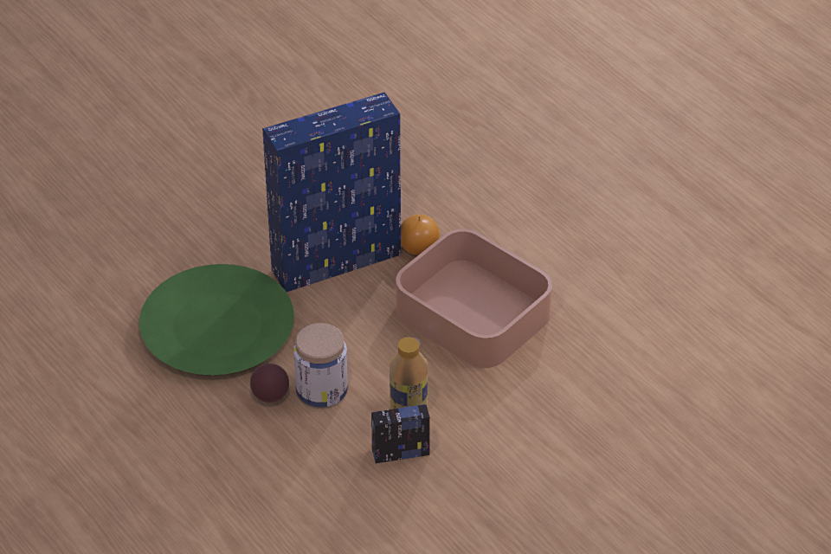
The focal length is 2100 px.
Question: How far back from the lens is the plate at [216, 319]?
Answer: roughly 3.16 metres

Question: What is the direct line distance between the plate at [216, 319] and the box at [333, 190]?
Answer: roughly 0.27 metres

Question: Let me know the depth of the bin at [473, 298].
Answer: roughly 3.19 metres

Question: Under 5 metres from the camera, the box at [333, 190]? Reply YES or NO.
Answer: YES

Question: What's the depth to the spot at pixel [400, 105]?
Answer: roughly 3.52 metres

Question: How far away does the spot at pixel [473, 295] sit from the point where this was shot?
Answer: roughly 3.20 metres

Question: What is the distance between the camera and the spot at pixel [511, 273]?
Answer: roughly 3.20 metres

